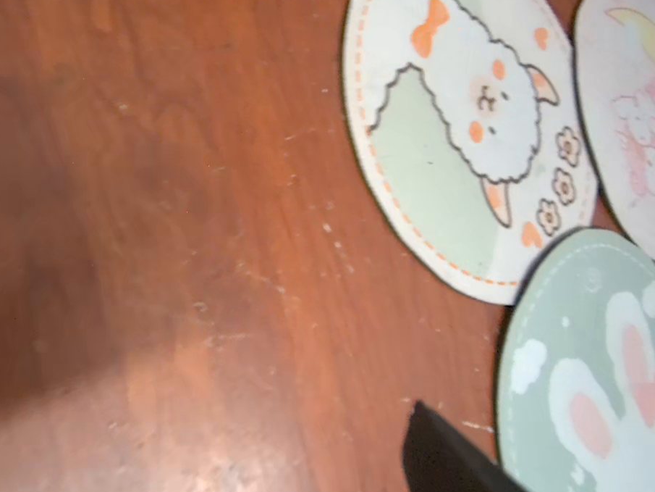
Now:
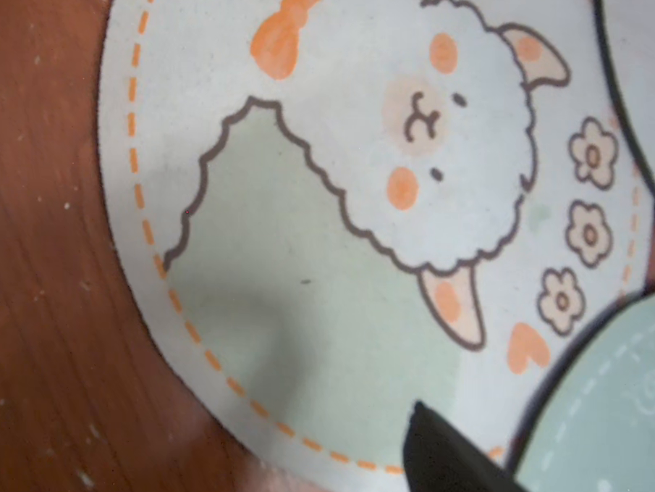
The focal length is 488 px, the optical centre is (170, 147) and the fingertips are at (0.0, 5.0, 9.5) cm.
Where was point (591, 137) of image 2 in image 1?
[567, 137]
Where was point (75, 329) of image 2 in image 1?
[326, 151]
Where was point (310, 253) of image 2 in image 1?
[432, 149]
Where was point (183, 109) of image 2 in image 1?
[380, 58]
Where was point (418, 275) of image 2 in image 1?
[481, 178]
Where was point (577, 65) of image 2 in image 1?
[563, 97]
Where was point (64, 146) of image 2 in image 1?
[325, 60]
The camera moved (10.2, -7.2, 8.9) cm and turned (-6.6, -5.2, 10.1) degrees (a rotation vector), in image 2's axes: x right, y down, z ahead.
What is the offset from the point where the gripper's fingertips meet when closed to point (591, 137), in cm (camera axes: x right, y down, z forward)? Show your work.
In image 1: (567, 137)
Lens distortion: small
Without the rotation = (567, 137) rotated by (6.6, 5.2, -10.1) degrees = (641, -4)
Parallax in y = -4 - 137 = -141 px
Pixels from centre = -4 - 147 = -151 px
Depth = (focal length * move down - pixels from centre * move ahead) / parallax = (488 * (-7.2) - (-151) * 8.9) / (-141) = (-3513.6 - (-1343.9)) / (-141) = -2169.7 / (-141) = 15.4 cm
Right of the camera = (x - centre x) * depth / focal length = (591 - 170) * 15.4 / 488 = 13.3 cm
Down from the camera = (y - centre y) * depth / focal length = (137 - 147) * 15.4 / 488 = -0.3 cm
Offset = (right, down, depth) - fingertips = (13.3, -0.3, 15.4) - (0.0, 5.0, 9.5) = (13.3, -5.3, 5.9) cm
Is that point where the fingertips would close? no
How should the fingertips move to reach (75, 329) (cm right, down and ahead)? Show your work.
In image 1: (326, 151)
Lens distortion: small
Without the rotation = (326, 151) rotated by (6.6, 5.2, -10.1) degrees = (371, 61)
Parallax in x = 371 - 75 = 296 px
Pixels from centre = 371 - 170 = 201 px
Depth = (focal length * move right - pixels from centre * move ahead) / parallax = (488 * 10.2 - 201 * 8.9) / 296 = (4977.6 - 1788.9) / 296 = 3188.7 / 296 = 10.8 cm
Right of the camera ≈ -2.1 cm
Down from the camera ≈ 3.8 cm
Offset = (right, down, depth) - fingertips = (-2.1, 3.8, 10.8) - (0.0, 5.0, 9.5) = (-2.1, -1.2, 1.3) cm
Is that point where the fingertips would close? no
